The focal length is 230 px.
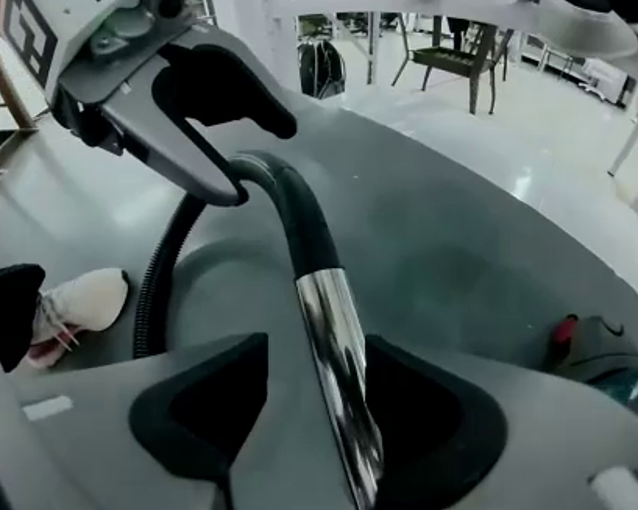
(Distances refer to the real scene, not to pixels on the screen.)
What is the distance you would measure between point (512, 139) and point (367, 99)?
65.3 centimetres

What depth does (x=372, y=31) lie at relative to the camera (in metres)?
0.808

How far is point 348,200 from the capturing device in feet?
1.303

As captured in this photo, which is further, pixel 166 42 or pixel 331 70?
pixel 331 70

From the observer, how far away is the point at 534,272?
0.294 metres

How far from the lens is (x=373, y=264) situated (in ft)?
1.073

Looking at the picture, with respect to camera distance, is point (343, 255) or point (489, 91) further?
point (489, 91)

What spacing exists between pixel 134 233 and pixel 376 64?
127.4 centimetres

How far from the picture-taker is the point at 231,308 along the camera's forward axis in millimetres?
304

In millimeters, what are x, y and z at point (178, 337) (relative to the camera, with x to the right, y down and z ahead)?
(-182, 113, 281)

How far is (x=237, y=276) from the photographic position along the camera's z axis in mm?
328

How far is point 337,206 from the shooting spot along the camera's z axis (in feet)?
1.278

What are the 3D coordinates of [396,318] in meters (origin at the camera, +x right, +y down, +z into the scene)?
(0.095, 0.080, 0.284)

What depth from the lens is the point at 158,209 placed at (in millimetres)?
418

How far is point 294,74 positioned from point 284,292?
949 millimetres

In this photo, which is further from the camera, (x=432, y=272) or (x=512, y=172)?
(x=512, y=172)

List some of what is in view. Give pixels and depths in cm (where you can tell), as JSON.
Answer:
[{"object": "white sneaker", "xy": [75, 300]}, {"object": "black flexible hose", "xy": [152, 267], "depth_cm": 30.9}, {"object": "shiny chrome wand tube", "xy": [340, 359]}]

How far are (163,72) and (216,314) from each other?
0.278 meters
